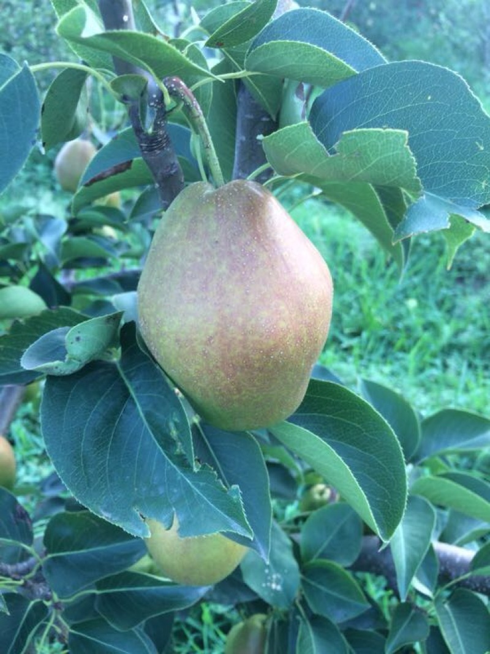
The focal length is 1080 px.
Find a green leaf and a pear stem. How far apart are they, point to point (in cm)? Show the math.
Green leaf: pixel (133, 448), depth ≈ 42.5 cm
Pear stem: pixel (196, 123), depth ≈ 39.3 cm
Offset across the image ≈ 12.4 cm
Depth offset = 42.5 - 39.3 = 3.2 cm
Total distance = √(offset across the image² + depth offset²) = √(12.4² + 3.2²) = 12.8 cm
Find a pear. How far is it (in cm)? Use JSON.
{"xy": [235, 303], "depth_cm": 37.9}
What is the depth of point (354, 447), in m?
0.467
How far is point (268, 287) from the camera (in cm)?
38.3
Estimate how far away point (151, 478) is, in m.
0.418
